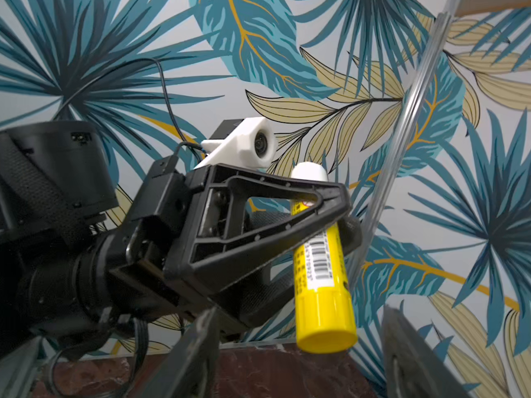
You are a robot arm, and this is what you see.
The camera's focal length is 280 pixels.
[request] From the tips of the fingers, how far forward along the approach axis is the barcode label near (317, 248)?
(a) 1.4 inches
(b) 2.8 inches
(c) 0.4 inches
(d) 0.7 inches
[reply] (a) 1.4 inches
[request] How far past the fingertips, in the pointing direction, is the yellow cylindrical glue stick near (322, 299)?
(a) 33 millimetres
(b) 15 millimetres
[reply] (b) 15 millimetres
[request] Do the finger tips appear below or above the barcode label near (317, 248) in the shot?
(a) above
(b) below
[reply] (b) below
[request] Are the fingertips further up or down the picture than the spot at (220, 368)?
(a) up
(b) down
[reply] (a) up
